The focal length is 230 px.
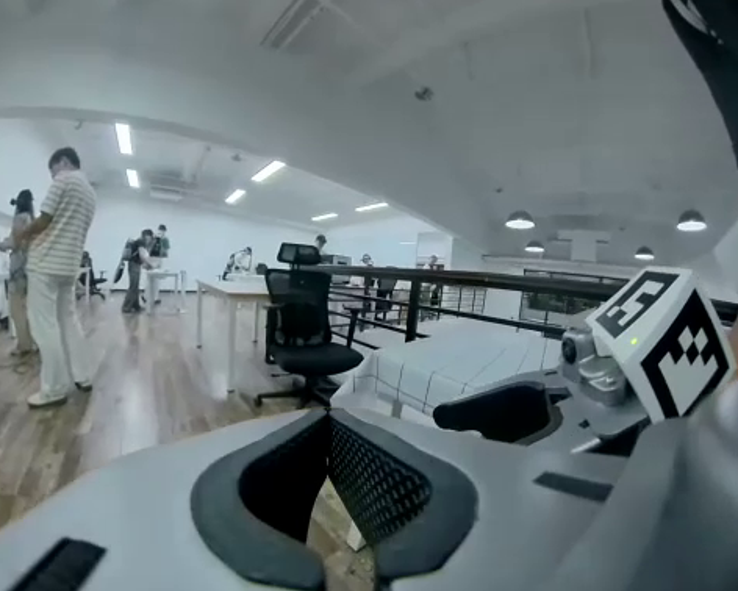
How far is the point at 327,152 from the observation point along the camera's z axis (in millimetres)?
2596

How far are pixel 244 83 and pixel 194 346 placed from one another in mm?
2890

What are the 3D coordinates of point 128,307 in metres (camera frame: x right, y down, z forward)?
(-4.125, 0.218, 2.848)

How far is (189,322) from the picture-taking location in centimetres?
299.2

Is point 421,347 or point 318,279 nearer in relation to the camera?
point 421,347

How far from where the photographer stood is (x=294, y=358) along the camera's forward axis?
119.6 centimetres

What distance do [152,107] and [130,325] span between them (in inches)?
110.91

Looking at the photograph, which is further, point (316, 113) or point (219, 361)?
point (316, 113)

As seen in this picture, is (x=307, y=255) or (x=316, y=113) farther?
(x=316, y=113)

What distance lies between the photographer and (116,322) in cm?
225.1

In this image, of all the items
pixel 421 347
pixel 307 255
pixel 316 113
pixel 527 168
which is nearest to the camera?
pixel 421 347

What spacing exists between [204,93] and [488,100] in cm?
355.0

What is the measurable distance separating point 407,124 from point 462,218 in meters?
2.733

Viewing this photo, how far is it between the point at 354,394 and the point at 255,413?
3.776 ft

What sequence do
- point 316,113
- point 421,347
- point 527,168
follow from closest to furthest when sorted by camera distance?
point 421,347, point 316,113, point 527,168

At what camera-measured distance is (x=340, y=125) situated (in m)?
2.599

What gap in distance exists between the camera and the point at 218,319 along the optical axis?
347.7 centimetres

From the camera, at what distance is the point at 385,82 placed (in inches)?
101.20

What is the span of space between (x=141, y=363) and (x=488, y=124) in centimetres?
540.3

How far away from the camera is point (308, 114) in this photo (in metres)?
2.266

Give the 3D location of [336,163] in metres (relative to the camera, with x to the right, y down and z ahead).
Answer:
(-0.361, -1.673, 2.738)

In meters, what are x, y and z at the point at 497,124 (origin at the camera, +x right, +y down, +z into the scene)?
(2.112, -2.629, 3.100)

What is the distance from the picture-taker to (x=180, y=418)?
3.434 ft
